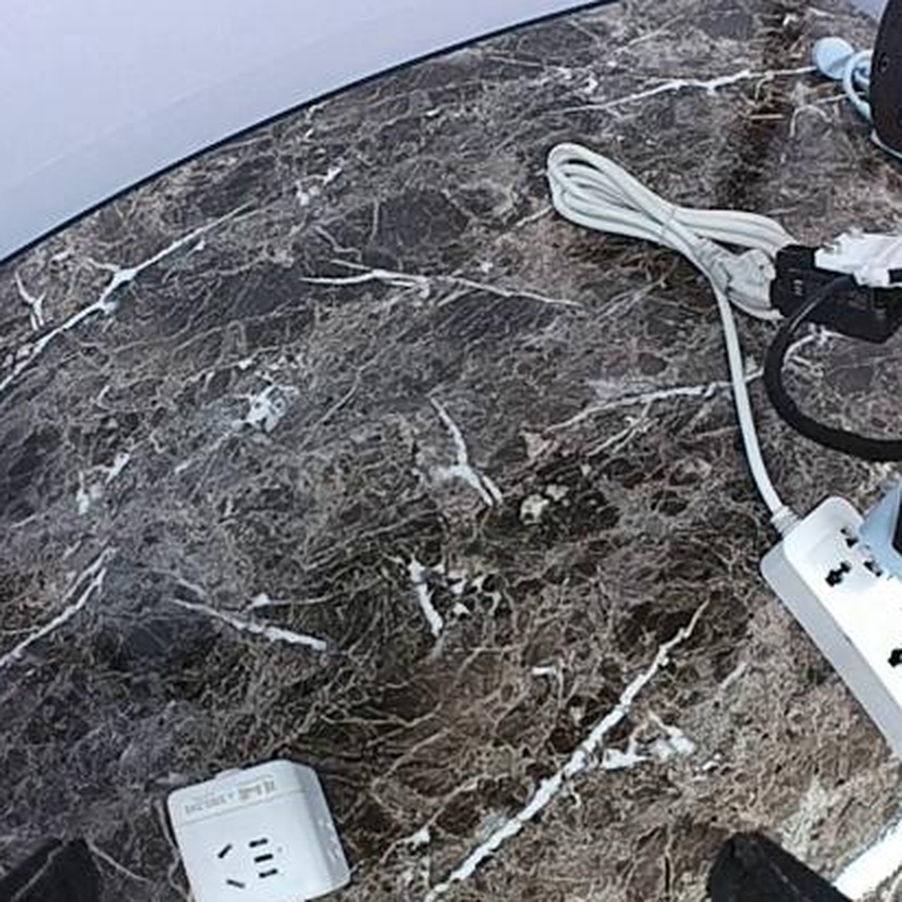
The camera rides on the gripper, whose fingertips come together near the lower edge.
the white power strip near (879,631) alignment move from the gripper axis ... 22 centimeters to the right; 9 centimeters down
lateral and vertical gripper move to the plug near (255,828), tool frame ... 6 centimeters to the left; 14 centimeters down
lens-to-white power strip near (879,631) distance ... 29 centimeters
